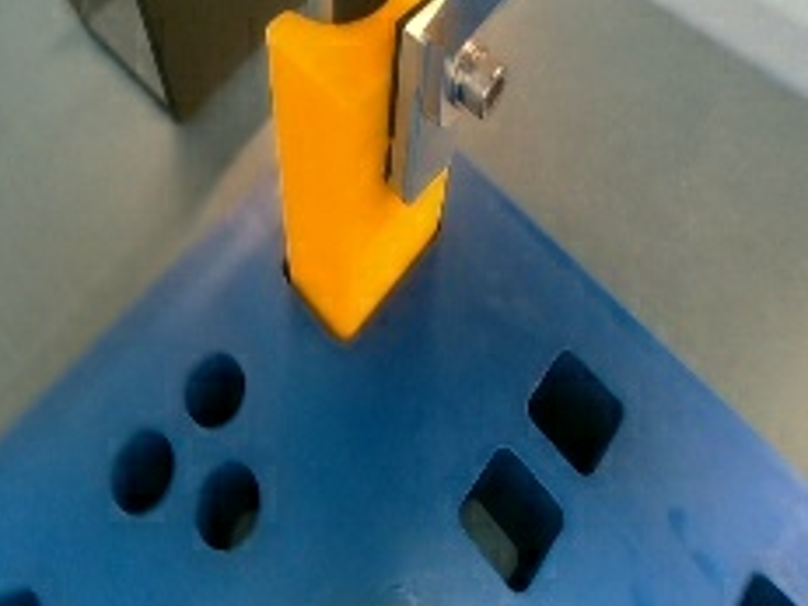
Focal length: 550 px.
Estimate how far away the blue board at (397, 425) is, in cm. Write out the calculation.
Physical size ≈ 21.8 cm
Endpoints: (19, 425), (743, 425)
Apparent size = 743 − 19 = 724 px
Depth = focal length × physical size ÷ apparent size = 550 × 21.8 ÷ 724 = 16.6 cm
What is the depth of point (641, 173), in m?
0.265
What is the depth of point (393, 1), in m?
0.134
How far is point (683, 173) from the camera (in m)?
0.266
